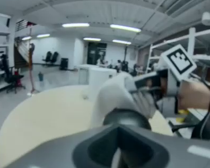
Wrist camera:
Question: Which has the lower depth value, the point at 174,81 or the point at 118,53?
Answer: The point at 174,81.

Question: The cloth at 111,96 — depth in mm?
Answer: Approximately 168 millimetres.

Question: Which one is farther, camera-wise: the point at 139,17 or the point at 73,103?
Answer: The point at 139,17.

Question: In terms of distance to the camera, which is greater: the point at 107,32 or the point at 185,121?
Answer: The point at 107,32.

